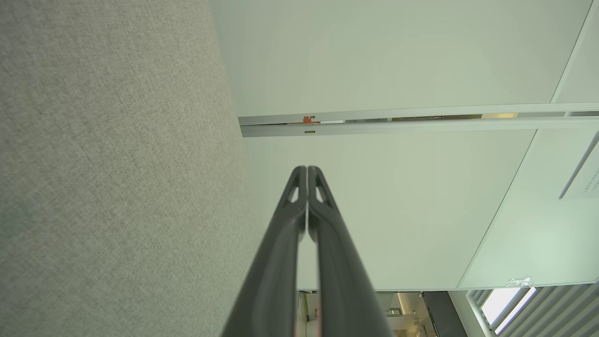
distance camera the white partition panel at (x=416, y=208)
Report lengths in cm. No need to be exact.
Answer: 93
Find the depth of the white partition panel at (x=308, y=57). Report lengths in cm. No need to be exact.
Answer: 64
